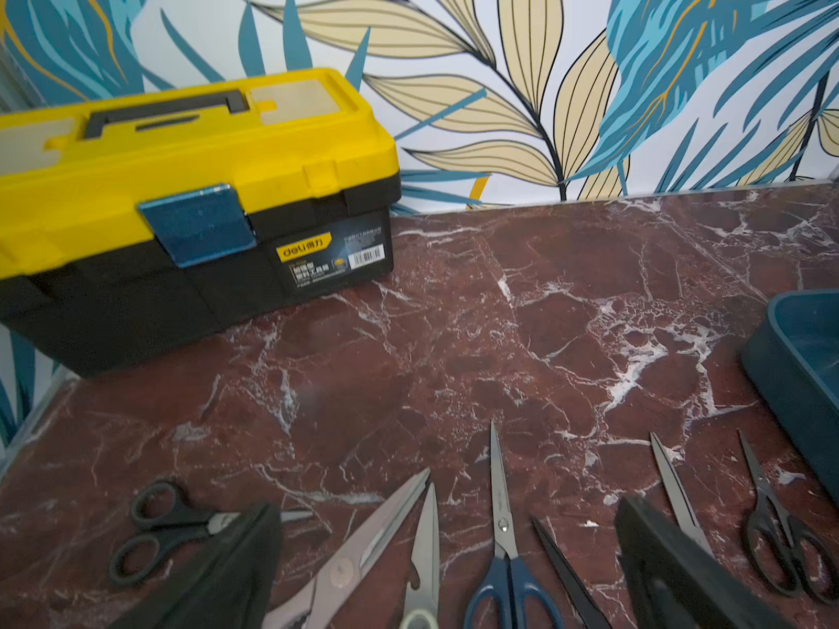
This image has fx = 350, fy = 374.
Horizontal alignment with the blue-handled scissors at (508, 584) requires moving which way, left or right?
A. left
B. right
B.
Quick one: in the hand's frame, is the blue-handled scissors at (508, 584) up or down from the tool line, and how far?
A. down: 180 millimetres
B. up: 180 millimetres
A.
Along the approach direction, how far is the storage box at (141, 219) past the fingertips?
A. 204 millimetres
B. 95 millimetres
A.
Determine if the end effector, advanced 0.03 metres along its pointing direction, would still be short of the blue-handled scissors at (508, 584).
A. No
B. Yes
B.
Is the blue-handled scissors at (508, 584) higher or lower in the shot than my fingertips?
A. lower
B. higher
A.
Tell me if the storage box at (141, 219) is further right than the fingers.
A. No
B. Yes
A.
